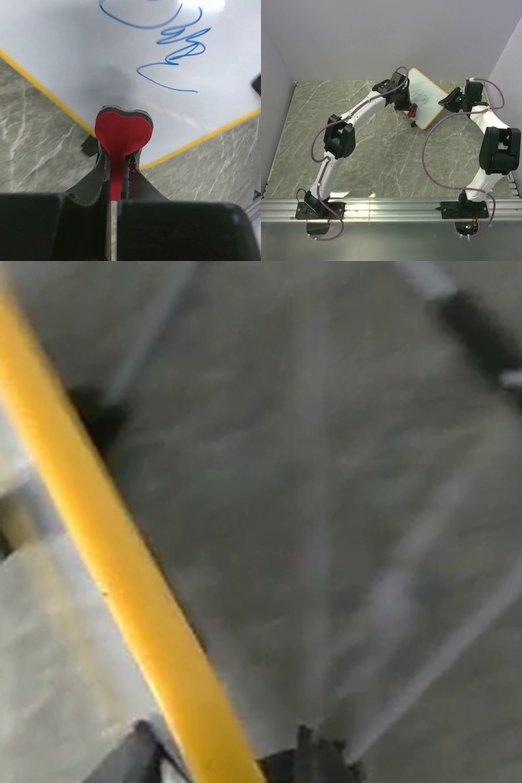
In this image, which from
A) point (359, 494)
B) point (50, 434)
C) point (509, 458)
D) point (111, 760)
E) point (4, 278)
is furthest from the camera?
point (4, 278)

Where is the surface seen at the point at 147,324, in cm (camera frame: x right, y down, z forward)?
(-3.7, -6.4, 34.5)

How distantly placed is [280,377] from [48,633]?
0.151 meters

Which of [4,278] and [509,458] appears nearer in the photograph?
[509,458]

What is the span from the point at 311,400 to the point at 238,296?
0.043 metres

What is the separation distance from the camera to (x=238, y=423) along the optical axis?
0.320 meters

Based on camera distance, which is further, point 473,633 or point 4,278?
point 4,278

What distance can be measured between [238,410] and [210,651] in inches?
3.08

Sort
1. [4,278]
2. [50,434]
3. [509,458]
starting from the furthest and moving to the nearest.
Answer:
1. [4,278]
2. [509,458]
3. [50,434]

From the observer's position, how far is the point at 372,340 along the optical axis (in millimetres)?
284

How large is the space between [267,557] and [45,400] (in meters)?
0.168

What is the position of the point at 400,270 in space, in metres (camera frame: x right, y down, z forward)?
(0.037, -0.066, 0.277)

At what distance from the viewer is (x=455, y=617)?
0.271 m

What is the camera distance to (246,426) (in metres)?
0.318

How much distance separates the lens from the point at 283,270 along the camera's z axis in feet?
0.999

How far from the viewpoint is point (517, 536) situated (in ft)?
0.845

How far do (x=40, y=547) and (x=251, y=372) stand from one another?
0.412 feet

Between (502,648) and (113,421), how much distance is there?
16.4 centimetres

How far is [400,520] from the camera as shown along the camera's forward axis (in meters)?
0.281

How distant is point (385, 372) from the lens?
282mm

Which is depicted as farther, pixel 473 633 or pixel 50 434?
pixel 473 633

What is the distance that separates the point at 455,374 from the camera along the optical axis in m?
0.267

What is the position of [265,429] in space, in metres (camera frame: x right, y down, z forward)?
(0.001, -0.027, 0.313)
